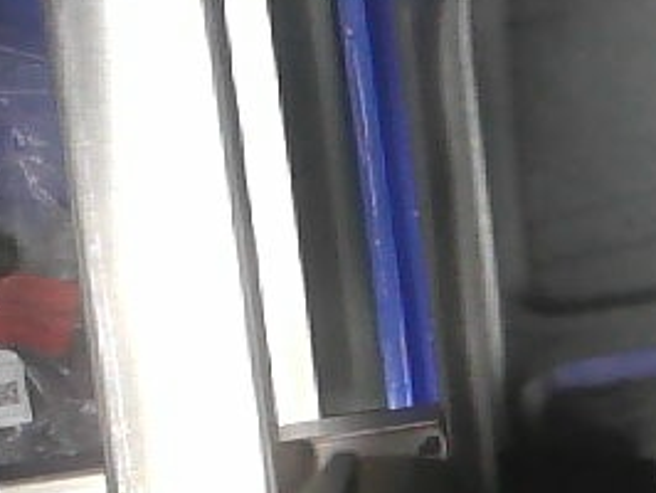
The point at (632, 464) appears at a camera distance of 11.0 cm.
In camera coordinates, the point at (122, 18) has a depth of 28.2 cm.
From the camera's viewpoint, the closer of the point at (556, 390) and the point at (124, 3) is the point at (556, 390).
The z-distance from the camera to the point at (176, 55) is 28.2 cm.
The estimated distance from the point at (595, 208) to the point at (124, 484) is 19.0 cm.
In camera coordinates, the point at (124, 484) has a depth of 27.9 cm.
